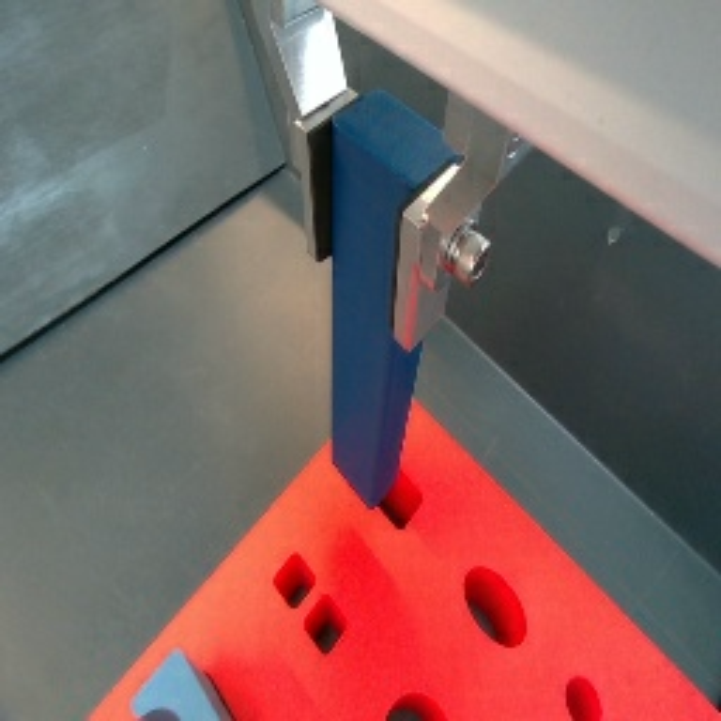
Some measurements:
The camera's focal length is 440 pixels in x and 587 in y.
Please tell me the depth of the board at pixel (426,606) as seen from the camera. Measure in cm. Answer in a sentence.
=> Relative to the camera, the board at pixel (426,606) sits at a depth of 24.3 centimeters.
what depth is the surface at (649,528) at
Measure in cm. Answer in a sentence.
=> The surface at (649,528) has a depth from the camera of 31.9 centimeters.
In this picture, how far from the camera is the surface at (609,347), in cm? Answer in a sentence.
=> The range from the camera to the surface at (609,347) is 31.4 centimeters.
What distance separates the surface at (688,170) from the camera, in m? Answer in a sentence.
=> Along the camera's viewing axis, the surface at (688,170) is 0.058 meters out.
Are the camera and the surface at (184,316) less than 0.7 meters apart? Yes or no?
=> yes
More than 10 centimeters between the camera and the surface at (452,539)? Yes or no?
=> yes
